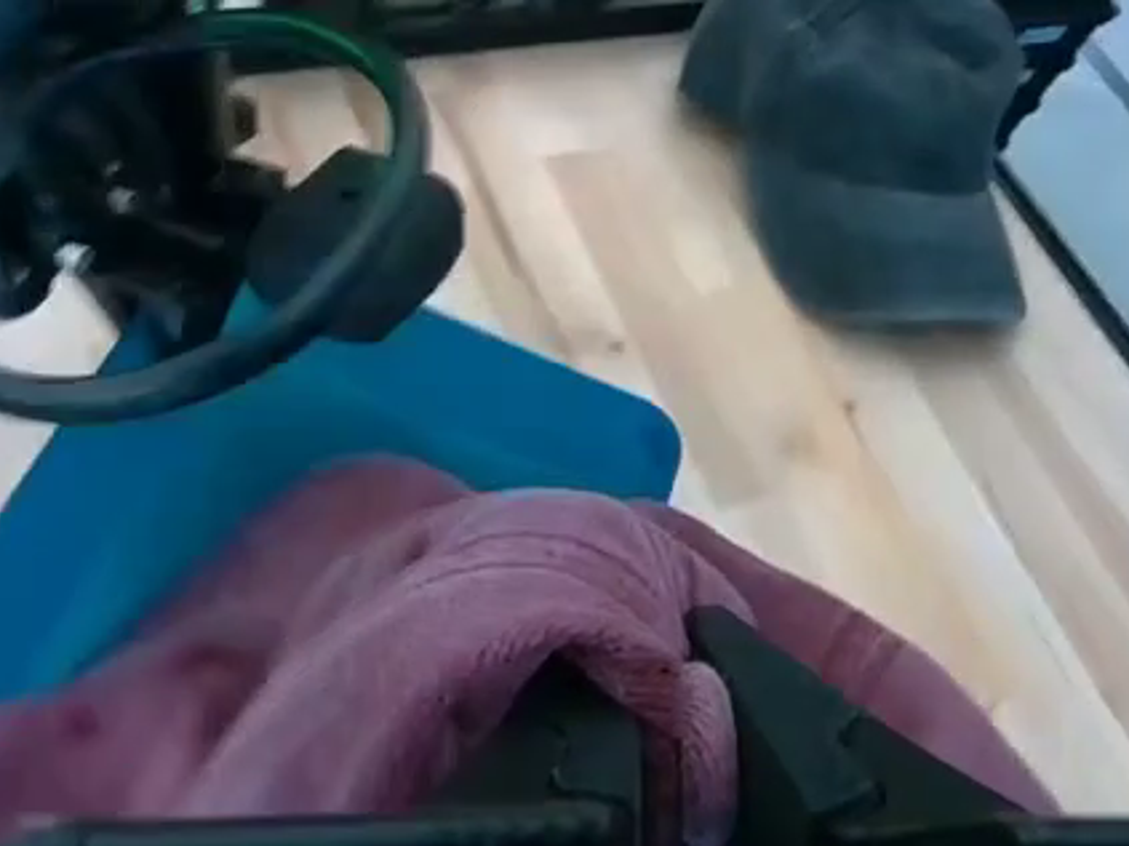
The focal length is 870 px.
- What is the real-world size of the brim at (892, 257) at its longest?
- 141 mm.
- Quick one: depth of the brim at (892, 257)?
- 431 mm.
